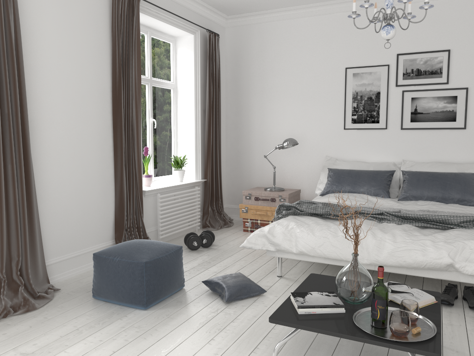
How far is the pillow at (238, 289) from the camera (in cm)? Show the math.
Edges: (202, 281), (265, 291)
Actual size ≈ 52.2 cm
Apparent size = √((265 − 202)² + (291 − 281)²) = 64 px
Focal length ≈ 410 px
Depth = focal length × actual size ÷ apparent size = 410 × 52.2 ÷ 64 = 334.4 cm
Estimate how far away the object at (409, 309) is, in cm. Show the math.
Edges: (411, 299), (411, 324)
Actual size ≈ 12.9 cm
Apparent size = 324 − 299 = 25 px
Depth = focal length × actual size ÷ apparent size = 410 × 12.9 ÷ 25 = 211.6 cm
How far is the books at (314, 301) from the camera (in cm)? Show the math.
Edges: (294, 300), (340, 299)
Actual size ≈ 26.3 cm
Apparent size = √((340 − 294)² + (300 − 299)²) = 46 px
Depth = focal length × actual size ÷ apparent size = 410 × 26.3 ÷ 46 = 234.4 cm
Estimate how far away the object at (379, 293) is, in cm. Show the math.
Edges: (379, 265), (379, 328)
Actual size ≈ 31.3 cm
Apparent size = 328 − 265 = 63 px
Depth = focal length × actual size ÷ apparent size = 410 × 31.3 ÷ 63 = 203.7 cm
